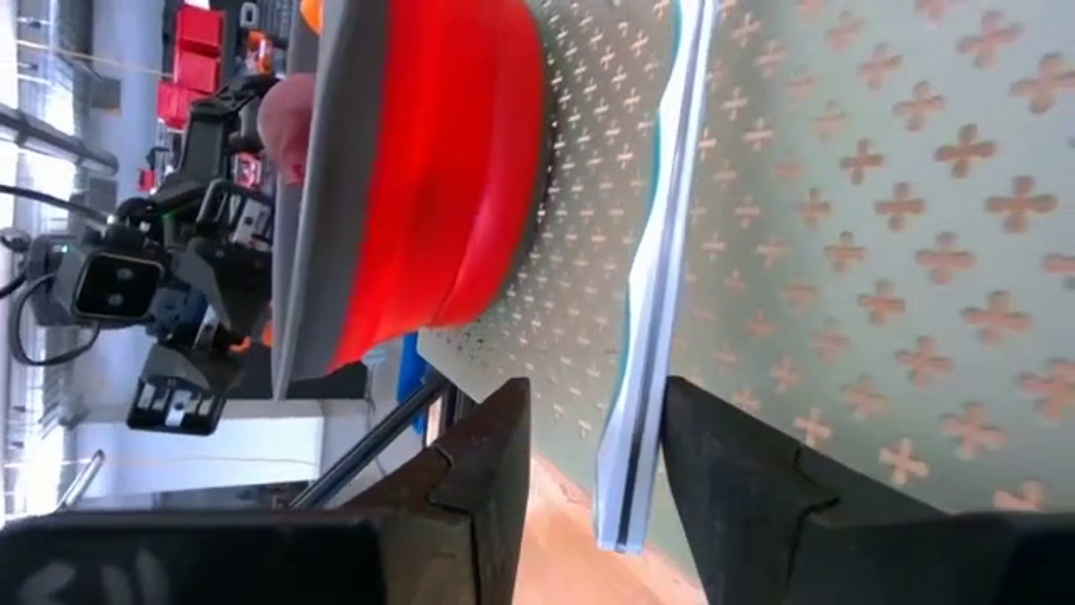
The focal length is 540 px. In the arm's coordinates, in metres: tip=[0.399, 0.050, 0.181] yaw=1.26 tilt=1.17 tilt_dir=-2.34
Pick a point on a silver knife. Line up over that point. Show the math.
Silver knife: pixel (647, 336)
Spot straight below the gripper: (621, 396)
Gap right in the picture ≈ 0.002 m
Gap up in the picture ≈ 0.012 m
Picture right, in the arm's axes = (cos(yaw), sin(yaw)) = (cos(1.26), sin(1.26)) = (0.306, 0.952)
Picture up, in the arm's axes = (-sin(yaw), cos(yaw)) = (-0.952, 0.306)
Move = gap right * picture right + gap up * picture up = 0.002 * (0.306, 0.952) + 0.012 * (-0.952, 0.306) = (-0.011, 0.006) m
New position = tip + move = (0.399, 0.050) + (-0.011, 0.006) = (0.388, 0.056) m
Distance to move = sqrt((-0.011)^2 + 0.006^2) = 0.013 m
Already lined up (within 0.02 m)? 0.013 < 0.02, so yes
